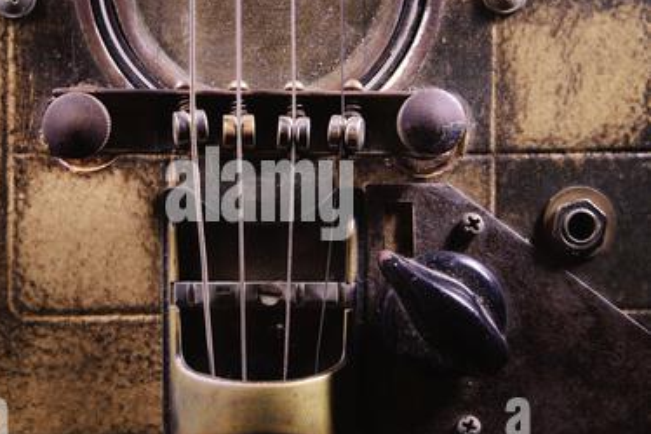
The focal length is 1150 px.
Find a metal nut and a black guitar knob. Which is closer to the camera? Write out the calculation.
Metal nut: pixel (580, 222), depth ≈ 25.9 cm
Black guitar knob: pixel (446, 311), depth ≈ 23.2 cm
Comparison: 23.2 < 25.9
Closer to the camera: black guitar knob
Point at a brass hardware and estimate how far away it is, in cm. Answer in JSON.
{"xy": [256, 401], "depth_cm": 23.1}
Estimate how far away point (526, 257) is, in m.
0.26
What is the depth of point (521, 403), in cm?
25.7
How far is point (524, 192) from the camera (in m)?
0.26
